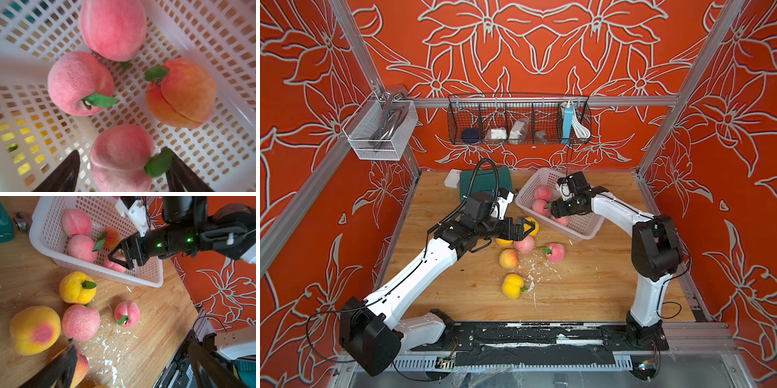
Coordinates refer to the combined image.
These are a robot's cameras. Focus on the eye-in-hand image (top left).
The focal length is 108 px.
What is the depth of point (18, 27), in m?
0.12
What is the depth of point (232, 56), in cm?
12.2
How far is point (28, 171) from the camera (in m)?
0.10
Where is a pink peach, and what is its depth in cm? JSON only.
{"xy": [117, 141], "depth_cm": 9.6}
